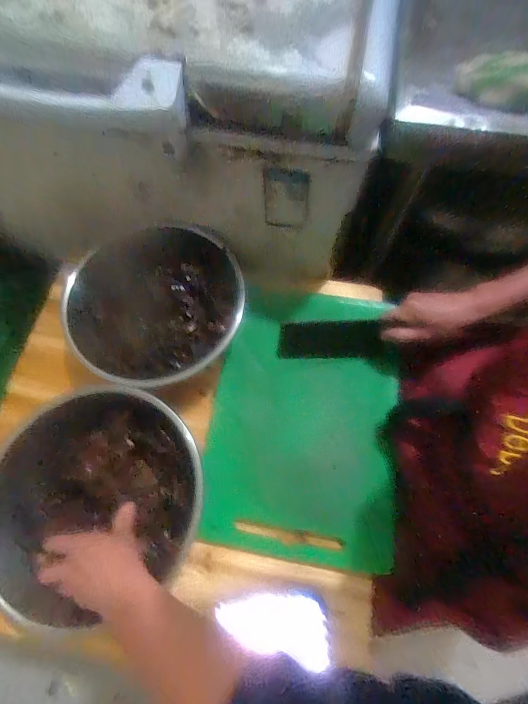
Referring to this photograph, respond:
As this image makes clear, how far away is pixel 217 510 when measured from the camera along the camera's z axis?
510 mm

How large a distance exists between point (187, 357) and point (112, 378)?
0.386 ft

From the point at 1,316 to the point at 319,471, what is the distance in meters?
0.757

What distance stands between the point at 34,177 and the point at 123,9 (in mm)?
327

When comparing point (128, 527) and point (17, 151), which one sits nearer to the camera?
point (128, 527)

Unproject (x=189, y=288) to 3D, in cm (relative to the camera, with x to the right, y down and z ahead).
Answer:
(-12.5, -10.7, 52.5)

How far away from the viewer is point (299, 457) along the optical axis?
0.538 m

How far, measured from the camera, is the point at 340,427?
0.539 m

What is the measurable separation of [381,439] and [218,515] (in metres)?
0.295

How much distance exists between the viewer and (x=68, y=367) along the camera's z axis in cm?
64.2

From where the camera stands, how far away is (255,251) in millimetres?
586

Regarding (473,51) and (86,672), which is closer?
(473,51)

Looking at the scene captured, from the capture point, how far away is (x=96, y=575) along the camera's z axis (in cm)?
38.6

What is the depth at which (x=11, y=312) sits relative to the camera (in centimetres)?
71.0

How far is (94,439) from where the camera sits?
500 mm

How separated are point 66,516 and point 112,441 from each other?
117 millimetres

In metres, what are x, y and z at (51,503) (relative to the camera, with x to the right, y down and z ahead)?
(-0.316, 0.224, 0.464)

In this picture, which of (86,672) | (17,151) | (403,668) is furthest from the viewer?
(86,672)

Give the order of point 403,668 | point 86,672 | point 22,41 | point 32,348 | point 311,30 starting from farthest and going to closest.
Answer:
point 86,672 → point 32,348 → point 403,668 → point 22,41 → point 311,30

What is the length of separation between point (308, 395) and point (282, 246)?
0.281 meters

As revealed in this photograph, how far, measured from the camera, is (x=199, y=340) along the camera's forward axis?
0.521 m

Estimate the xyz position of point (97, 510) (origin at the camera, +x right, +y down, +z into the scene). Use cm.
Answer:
(-25.4, 24.2, 47.6)
